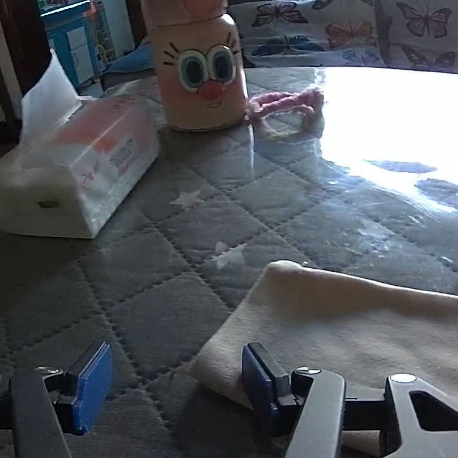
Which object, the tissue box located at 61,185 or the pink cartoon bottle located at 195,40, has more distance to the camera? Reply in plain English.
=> Out of the tissue box located at 61,185 and the pink cartoon bottle located at 195,40, the one further from the camera is the pink cartoon bottle.
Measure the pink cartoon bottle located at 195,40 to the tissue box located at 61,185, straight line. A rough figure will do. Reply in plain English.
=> The direct distance between the pink cartoon bottle located at 195,40 and the tissue box located at 61,185 works out to 183 millimeters.
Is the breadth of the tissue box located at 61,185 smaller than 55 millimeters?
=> no
